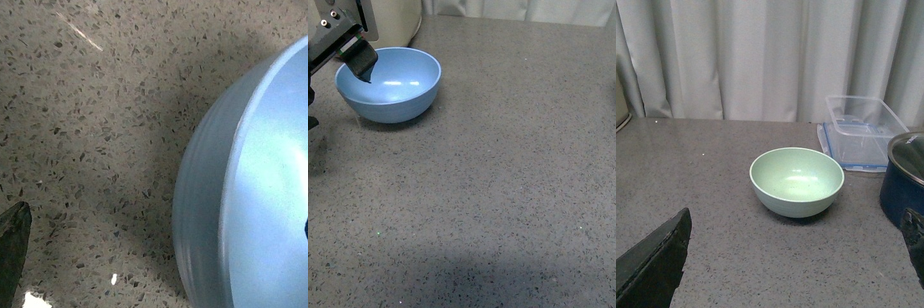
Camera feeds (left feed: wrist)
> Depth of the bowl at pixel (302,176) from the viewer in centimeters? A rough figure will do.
Around 18 cm
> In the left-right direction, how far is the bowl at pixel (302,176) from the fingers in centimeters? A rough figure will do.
8 cm right
